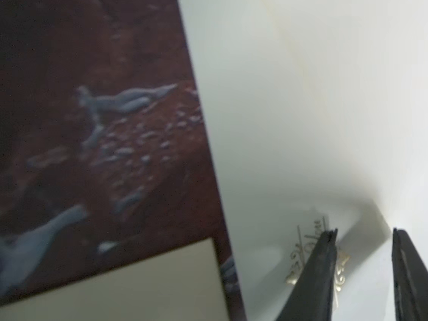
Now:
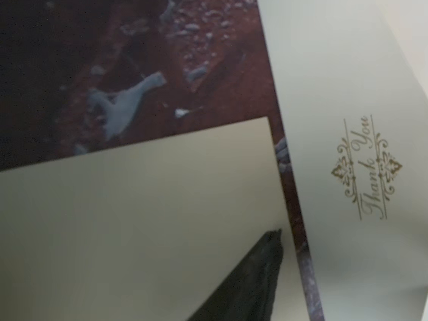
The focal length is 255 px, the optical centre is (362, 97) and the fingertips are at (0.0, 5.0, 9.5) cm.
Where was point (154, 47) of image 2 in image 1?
[74, 178]
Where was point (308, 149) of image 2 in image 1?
[258, 261]
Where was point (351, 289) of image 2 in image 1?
out of view
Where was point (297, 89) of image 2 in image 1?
[241, 203]
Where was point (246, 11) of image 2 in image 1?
[190, 130]
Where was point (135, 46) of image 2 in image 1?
[47, 179]
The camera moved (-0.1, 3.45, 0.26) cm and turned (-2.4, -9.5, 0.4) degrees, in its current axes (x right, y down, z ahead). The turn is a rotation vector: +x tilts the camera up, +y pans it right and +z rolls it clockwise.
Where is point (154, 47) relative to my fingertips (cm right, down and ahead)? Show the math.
Match in image 1: (74, 178)
Lens distortion: small
Corrected for the turn = (74, 178) rotated by (2.4, 9.5, -0.4) degrees = (158, 157)
Disparity in y = 157 - 47 = 110 px
Pixels from centre = 157 - 97 = 60 px
Depth = (focal length · move down - pixels from centre · move ahead) / disparity = (255 · 3.45 - 60 · 0.26) / 110 = (879.75 - 15.6) / 110 = 864.15 / 110 = 7.9 cm
Right of the camera = (x - centre x) · depth / focal length = (154 - 362) · 7.9 / 255 = -6.4 cm
Down from the camera = (y - centre y) · depth / focal length = (47 - 97) · 7.9 / 255 = -1.5 cm
Offset = (right, down, depth) - fingertips = (-6.4, -1.5, 7.9) - (0.0, 5.0, 9.5) = (-6.4, -6.5, -1.6) cm
Would closing now pinch that exact spot? no
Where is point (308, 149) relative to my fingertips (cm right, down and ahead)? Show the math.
Match in image 1: (258, 261)
Lens distortion: small
Corrected for the turn = (258, 261) rotated by (2.4, 9.5, -0.4) degrees = (307, 239)
Disparity in y = 239 - 149 = 90 px
Pixels from centre = 239 - 97 = 142 px
Depth = (focal length · move down - pixels from centre · move ahead) / disparity = (255 · 3.45 - 142 · 0.26) / 90 = (879.75 - 36.92) / 90 = 842.83 / 90 = 9.4 cm
Right of the camera = (x - centre x) · depth / focal length = (308 - 362) · 9.4 / 255 = -2.0 cm
Down from the camera = (y - centre y) · depth / focal length = (149 - 97) · 9.4 / 255 = 1.9 cm
Offset = (right, down, depth) - fingertips = (-2.0, 1.9, 9.4) - (0.0, 5.0, 9.5) = (-2.0, -3.1, -0.1) cm
Would closing now pinch that exact spot? no
